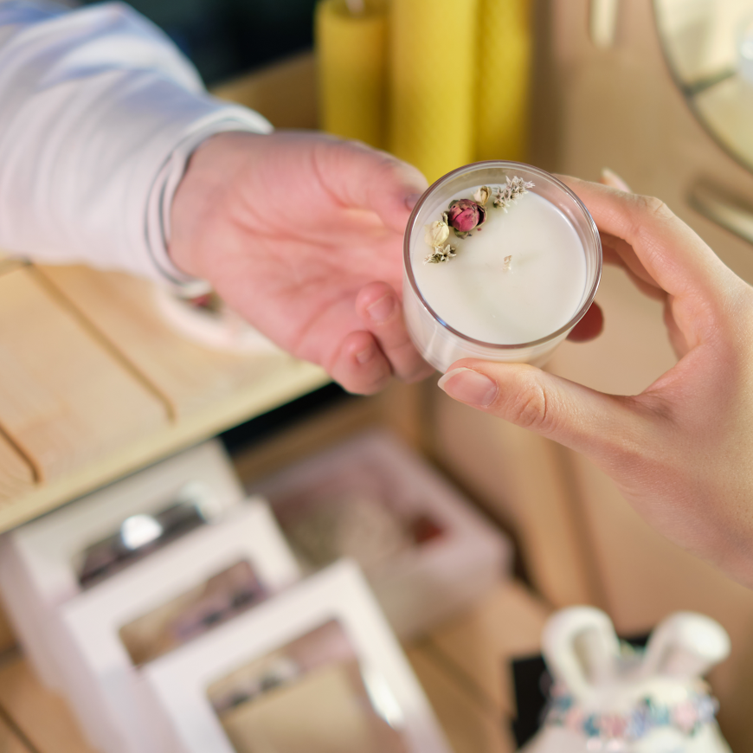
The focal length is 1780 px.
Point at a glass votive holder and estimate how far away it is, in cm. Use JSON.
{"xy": [498, 266], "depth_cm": 58.4}
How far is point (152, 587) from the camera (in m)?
0.774
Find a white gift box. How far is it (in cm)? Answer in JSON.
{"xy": [83, 524], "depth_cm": 79.7}
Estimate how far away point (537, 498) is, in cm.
89.4
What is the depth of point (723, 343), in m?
0.577
